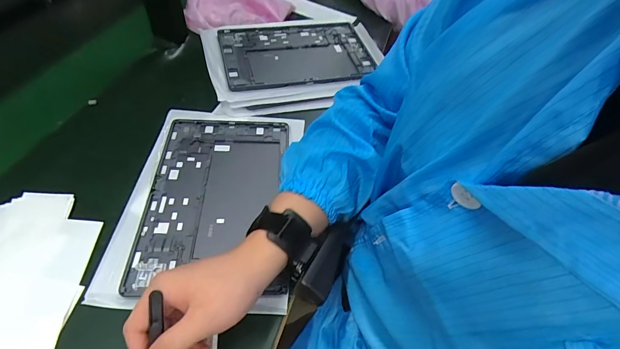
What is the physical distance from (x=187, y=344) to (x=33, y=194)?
11.81 inches

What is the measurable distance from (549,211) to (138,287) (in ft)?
1.182

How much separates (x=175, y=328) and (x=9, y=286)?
0.216 meters

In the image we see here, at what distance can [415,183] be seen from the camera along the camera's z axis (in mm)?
254

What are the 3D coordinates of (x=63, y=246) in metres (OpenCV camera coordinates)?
(-0.271, 0.079, 0.379)

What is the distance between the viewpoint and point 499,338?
7.74 inches

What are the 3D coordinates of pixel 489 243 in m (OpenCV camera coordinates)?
(0.104, 0.040, 0.199)

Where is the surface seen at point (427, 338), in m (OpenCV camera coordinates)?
(0.087, 0.121, 0.255)

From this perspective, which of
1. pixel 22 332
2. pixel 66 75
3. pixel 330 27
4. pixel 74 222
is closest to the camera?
pixel 22 332

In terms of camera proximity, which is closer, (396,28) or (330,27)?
(330,27)

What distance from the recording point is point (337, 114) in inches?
14.09

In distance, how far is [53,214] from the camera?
396 mm

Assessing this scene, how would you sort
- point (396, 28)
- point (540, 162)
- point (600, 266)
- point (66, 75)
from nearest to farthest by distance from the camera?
point (600, 266) → point (540, 162) → point (66, 75) → point (396, 28)

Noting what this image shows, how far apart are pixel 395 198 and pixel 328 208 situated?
3.44 inches

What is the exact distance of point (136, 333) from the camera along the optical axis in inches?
10.51

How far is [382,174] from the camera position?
0.341 meters

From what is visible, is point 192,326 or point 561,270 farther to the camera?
point 192,326

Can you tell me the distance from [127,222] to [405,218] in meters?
0.320

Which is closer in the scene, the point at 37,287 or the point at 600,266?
the point at 600,266

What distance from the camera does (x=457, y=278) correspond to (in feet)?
0.697

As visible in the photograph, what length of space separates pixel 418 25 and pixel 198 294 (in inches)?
11.74

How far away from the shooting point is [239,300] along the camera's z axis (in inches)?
11.03

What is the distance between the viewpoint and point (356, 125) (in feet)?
1.171
